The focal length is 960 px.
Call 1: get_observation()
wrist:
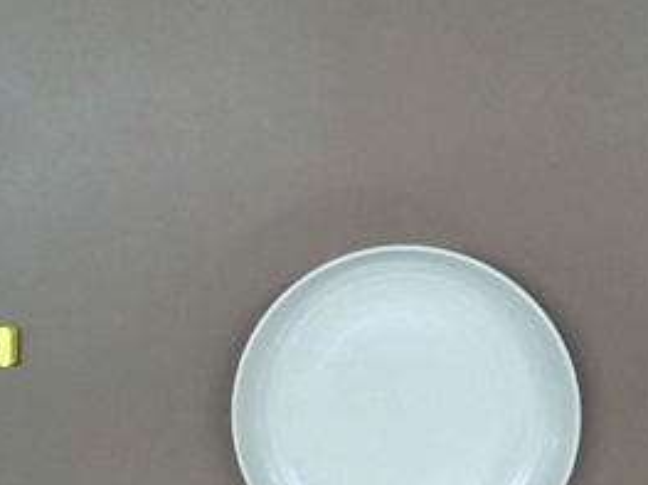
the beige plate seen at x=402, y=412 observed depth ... 22 inches
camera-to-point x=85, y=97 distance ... 23 inches
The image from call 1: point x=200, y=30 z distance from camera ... 22 inches
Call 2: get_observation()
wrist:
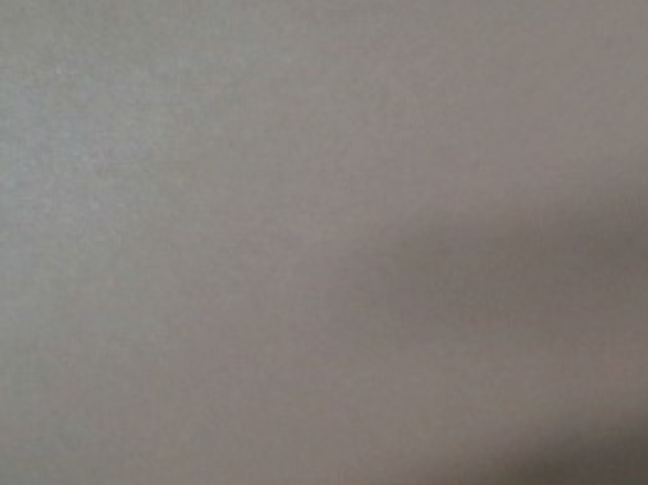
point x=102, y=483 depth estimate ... 11 inches
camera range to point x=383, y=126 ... 10 inches
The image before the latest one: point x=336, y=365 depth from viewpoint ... 22 inches
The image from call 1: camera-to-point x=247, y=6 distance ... 22 inches
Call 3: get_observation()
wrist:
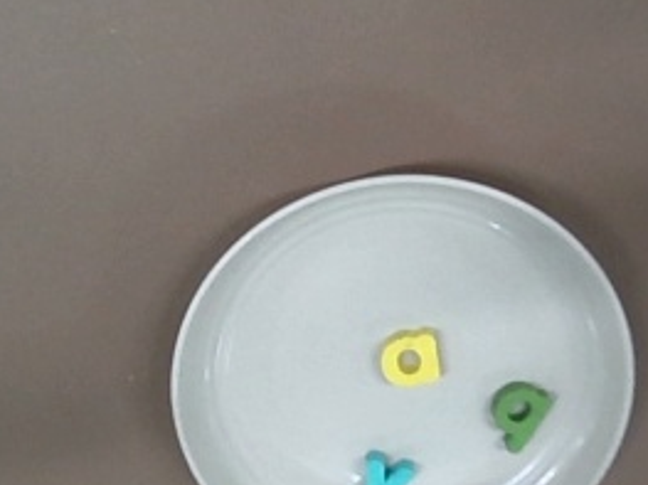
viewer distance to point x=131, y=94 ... 15 inches
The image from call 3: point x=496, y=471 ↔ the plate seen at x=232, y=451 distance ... 5 inches
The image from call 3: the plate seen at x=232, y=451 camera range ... 17 inches
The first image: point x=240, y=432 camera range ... 22 inches
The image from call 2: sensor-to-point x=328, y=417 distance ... 11 inches
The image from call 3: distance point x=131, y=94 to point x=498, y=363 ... 8 inches
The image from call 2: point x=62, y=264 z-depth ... 11 inches
